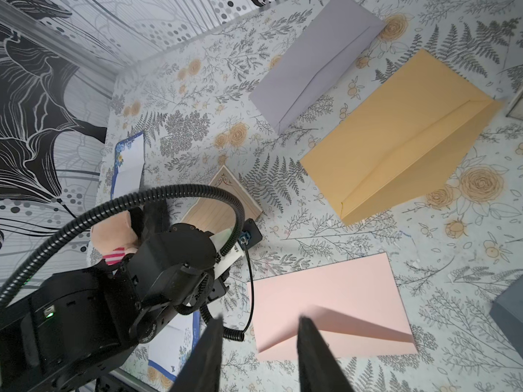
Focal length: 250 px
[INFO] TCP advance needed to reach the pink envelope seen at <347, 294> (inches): 7.1
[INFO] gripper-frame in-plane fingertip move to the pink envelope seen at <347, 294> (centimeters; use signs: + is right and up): [+11.8, -17.9]
